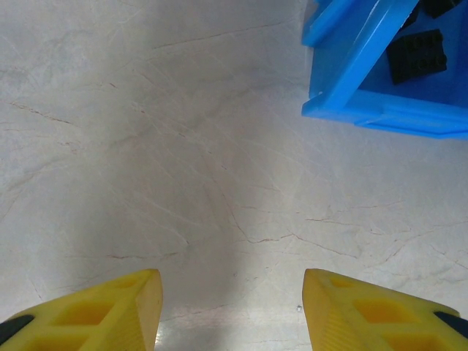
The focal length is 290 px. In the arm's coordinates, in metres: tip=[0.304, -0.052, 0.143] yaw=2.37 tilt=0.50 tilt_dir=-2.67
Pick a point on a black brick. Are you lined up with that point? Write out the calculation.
Black brick: pixel (417, 55)
Where the gripper would land: (202, 225)
Offset right in the image ≈ 0.162 m
Offset up in the image ≈ 0.128 m
Image right, in the arm's axes = (cos(yaw), sin(yaw)) = (cos(2.37), sin(2.37)) = (-0.717, 0.697)
Image up, in the arm's axes = (-sin(yaw), cos(yaw)) = (-0.697, -0.717)
Move = offset right × image right + offset up × image up = 0.162 × (-0.717, 0.697) + 0.128 × (-0.697, -0.717) = (-0.205, 0.021) m
New position = tip + move = (0.304, -0.052) + (-0.205, 0.021) = (0.099, -0.031) m
Distance to move = √((-0.205)² + 0.021²) = 0.206 m
Lined up (within 0.02 m)? 0.206 ≥ 0.02, so no
